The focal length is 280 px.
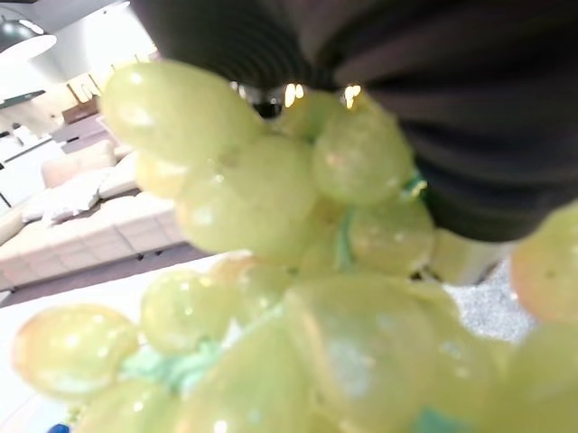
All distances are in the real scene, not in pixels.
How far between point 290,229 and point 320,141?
0.068 feet

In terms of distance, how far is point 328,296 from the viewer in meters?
0.065

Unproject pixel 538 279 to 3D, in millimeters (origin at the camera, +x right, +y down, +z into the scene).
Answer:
(78, 15, 90)

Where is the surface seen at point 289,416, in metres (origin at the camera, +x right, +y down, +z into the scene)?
(-0.001, 0.043, 0.065)

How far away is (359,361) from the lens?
0.060 metres

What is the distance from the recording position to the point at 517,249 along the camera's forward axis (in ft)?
0.300

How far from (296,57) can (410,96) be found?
0.024m

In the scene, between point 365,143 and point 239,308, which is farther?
point 239,308

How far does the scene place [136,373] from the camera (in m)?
0.115

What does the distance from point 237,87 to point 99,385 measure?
10.7 centimetres

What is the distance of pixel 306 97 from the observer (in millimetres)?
71

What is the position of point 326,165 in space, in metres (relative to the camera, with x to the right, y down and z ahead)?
(0.007, -0.014, 0.060)

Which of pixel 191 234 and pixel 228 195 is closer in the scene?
pixel 228 195

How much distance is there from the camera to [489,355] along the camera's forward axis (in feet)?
0.247

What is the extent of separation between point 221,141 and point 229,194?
0.038ft

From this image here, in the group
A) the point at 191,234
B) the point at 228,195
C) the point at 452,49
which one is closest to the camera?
the point at 452,49

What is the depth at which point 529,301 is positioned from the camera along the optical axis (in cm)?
9.1

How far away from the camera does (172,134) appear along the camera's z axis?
5.7cm

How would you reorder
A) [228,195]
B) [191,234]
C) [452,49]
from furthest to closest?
[191,234], [228,195], [452,49]

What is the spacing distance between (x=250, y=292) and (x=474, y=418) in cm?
6.4

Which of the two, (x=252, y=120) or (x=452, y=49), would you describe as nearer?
(x=452, y=49)

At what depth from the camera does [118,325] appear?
0.108 metres

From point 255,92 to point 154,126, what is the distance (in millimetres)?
25
